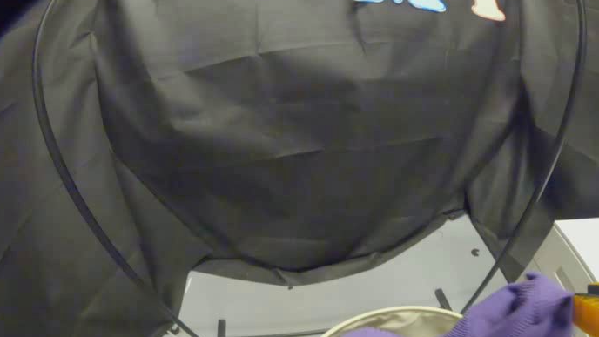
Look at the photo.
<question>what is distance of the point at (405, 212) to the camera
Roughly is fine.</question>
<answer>112 cm</answer>
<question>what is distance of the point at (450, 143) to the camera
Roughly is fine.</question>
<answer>94 cm</answer>
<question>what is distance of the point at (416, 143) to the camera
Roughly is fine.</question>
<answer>92 cm</answer>
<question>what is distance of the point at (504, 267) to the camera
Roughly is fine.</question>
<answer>106 cm</answer>
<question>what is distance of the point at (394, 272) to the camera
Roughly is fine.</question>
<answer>117 cm</answer>
